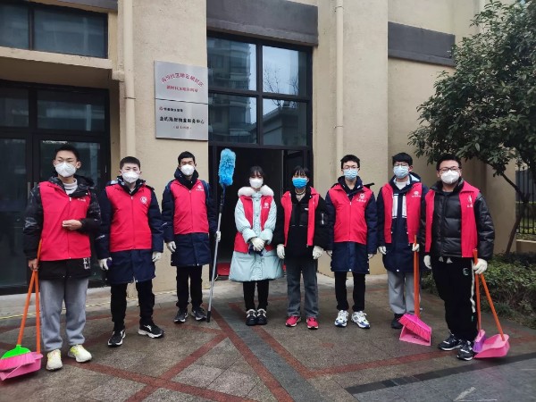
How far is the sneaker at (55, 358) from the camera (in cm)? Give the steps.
Edge pixels: (54, 349), (54, 370)
True span across the line of sight: about 16.9 cm
Span in pixels = 370 - 349 = 21 px
Focal length: about 390 px
Depth = focal length * true span / span in pixels = 390 * 16.9 / 21 = 313.9 cm
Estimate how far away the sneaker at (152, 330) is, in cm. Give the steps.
Edge pixels: (139, 326), (164, 334)
True span across the line of sight: about 25.1 cm
Span in pixels = sqrt((164 - 139)^2 + (334 - 326)^2) = 26 px
Depth = focal length * true span / span in pixels = 390 * 25.1 / 26 = 376.5 cm
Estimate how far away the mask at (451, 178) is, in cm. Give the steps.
Edge pixels: (440, 176), (460, 176)
True span across the line of sight: about 16.7 cm
Span in pixels = 460 - 440 = 20 px
Depth = focal length * true span / span in pixels = 390 * 16.7 / 20 = 325.6 cm
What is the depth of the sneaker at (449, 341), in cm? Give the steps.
Edge pixels: (440, 350), (456, 336)
True span across the line of sight: about 18.6 cm
Span in pixels = sqrt((456 - 440)^2 + (350 - 336)^2) = 21 px
Depth = focal length * true span / span in pixels = 390 * 18.6 / 21 = 345.4 cm
